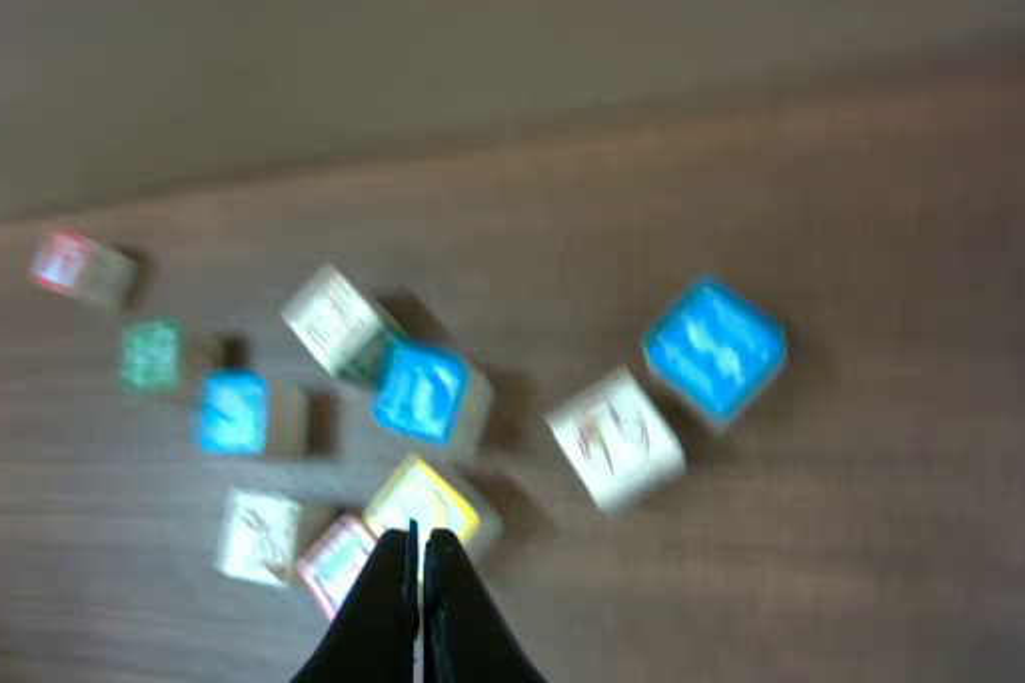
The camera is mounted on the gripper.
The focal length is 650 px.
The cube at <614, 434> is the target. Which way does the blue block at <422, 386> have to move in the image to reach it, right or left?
right
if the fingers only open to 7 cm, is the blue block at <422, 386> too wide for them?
no
